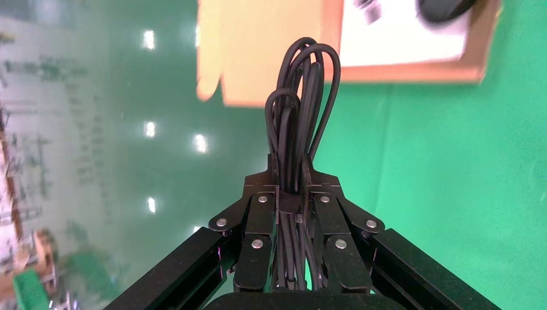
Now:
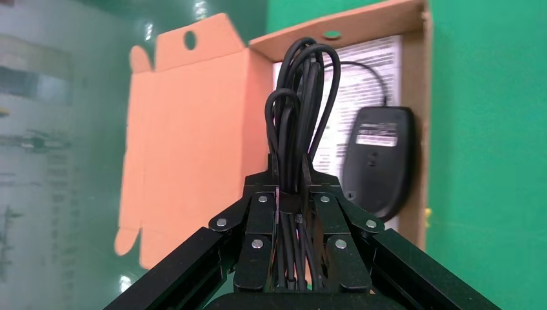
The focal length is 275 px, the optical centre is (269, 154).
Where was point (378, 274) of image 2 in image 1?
on the gripper
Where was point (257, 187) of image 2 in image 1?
on the gripper
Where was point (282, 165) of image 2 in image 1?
on the gripper
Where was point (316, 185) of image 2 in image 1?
on the gripper
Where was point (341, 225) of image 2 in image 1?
on the gripper
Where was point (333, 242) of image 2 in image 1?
on the gripper
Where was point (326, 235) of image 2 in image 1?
on the gripper
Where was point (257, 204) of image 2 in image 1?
on the gripper
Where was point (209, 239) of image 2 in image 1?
on the gripper
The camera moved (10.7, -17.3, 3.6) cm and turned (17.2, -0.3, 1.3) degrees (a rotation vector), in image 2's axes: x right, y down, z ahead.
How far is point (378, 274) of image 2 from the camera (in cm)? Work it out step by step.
In image 1: it moves with the camera, so can't triangulate
Depth ≈ 10.1 cm
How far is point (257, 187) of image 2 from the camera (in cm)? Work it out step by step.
In image 1: it moves with the camera, so can't triangulate
Depth ≈ 13.4 cm
